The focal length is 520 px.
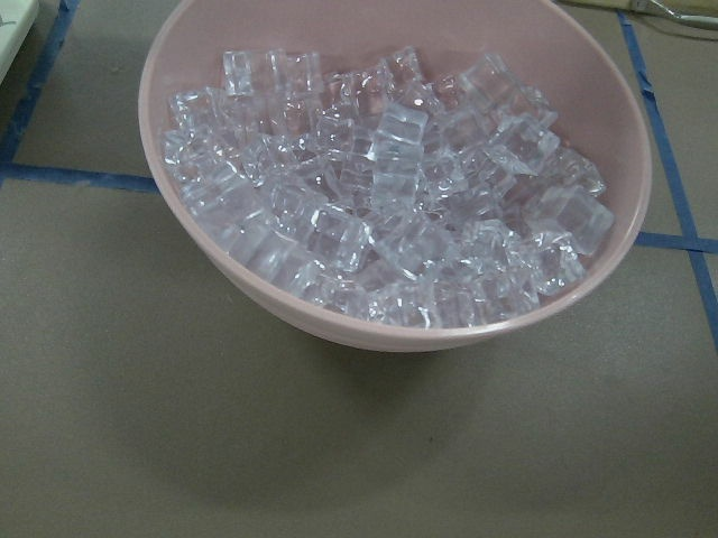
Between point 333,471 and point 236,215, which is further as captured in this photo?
point 333,471

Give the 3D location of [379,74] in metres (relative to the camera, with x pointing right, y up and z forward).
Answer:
(0.011, 0.104, 0.275)

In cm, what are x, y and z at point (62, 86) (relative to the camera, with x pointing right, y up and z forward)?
(-17.7, 11.0, 30.9)

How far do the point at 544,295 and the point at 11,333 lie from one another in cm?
23.8

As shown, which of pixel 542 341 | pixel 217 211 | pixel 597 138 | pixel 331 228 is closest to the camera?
pixel 217 211

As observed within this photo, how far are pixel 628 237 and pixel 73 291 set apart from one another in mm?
249

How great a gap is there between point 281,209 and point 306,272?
0.128 ft

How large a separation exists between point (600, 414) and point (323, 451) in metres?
0.141

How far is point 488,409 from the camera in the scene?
25.6 centimetres

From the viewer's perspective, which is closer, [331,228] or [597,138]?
[331,228]

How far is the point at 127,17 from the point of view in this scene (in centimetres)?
34.2

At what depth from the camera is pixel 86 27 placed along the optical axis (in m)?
0.333

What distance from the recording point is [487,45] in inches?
10.79

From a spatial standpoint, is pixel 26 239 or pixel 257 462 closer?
pixel 257 462

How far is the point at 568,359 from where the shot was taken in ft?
0.900

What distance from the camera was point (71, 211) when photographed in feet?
0.897

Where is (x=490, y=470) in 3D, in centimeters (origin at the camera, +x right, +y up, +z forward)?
(6.1, -9.2, 24.3)

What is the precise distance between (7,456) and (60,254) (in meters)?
0.097

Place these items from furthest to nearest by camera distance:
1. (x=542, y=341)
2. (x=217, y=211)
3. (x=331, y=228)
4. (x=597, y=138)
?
(x=542, y=341)
(x=597, y=138)
(x=331, y=228)
(x=217, y=211)

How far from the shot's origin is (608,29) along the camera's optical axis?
40.6cm

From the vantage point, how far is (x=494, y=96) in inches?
10.76

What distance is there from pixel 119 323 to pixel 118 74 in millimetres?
164

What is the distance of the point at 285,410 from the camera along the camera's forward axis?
0.243 metres
